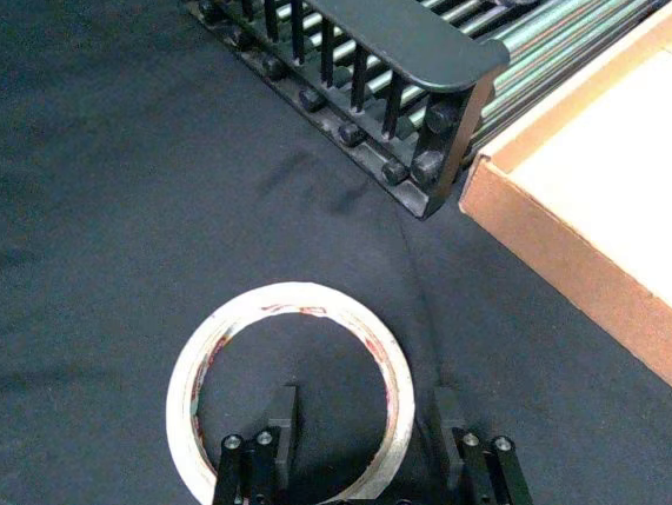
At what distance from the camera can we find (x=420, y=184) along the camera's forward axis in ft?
0.676

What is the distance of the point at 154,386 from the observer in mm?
183

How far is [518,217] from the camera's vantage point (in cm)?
19.8

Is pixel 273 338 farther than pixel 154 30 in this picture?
No

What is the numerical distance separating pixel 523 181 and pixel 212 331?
16.7 cm

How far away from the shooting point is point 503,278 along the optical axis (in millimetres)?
209

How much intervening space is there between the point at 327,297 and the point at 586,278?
4.23 inches

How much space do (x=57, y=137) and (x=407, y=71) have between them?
19.6cm

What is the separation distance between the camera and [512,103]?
0.678 feet

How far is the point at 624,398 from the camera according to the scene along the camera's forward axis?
7.19 inches

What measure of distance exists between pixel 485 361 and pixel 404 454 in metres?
0.051

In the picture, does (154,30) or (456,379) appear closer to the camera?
(456,379)

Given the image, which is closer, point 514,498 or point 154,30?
point 514,498

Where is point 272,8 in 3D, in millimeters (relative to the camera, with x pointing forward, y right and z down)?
(241, -33, -125)

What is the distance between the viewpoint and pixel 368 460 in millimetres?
170

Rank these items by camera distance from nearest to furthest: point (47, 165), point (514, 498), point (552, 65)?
point (514, 498)
point (552, 65)
point (47, 165)

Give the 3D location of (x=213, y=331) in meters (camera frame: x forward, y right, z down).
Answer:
(0.187, -0.049, 0.032)

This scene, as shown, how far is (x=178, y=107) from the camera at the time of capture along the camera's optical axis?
0.848 feet

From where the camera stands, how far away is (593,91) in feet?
0.805

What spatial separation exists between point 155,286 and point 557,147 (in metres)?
0.215

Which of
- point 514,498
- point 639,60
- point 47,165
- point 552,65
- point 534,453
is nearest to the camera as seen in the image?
point 514,498

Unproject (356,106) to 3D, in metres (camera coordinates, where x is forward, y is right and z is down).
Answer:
(0.226, 0.010, -0.070)

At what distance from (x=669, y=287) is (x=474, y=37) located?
0.593 ft
